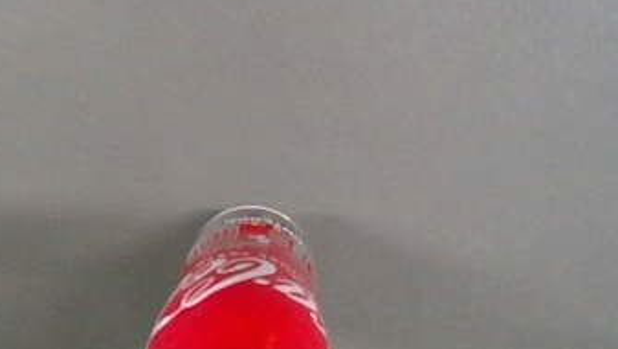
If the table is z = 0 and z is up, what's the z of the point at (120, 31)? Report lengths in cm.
0.0 cm.
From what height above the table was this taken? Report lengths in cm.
33.3 cm.
